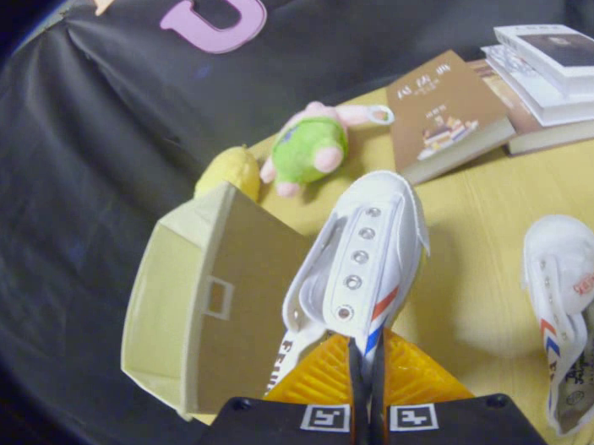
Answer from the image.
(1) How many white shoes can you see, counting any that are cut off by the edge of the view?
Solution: You can see two white shoes.
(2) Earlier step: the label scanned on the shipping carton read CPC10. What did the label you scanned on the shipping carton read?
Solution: The label on the shipping carton read CPC10.
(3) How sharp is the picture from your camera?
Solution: Slightly soft and hazy.
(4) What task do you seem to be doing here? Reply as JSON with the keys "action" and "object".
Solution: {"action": "grasping", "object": "white shoe"}
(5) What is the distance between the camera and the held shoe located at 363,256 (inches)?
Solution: Looks like 5.7 inches.
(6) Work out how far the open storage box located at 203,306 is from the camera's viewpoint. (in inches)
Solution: That's 8.7 inches.
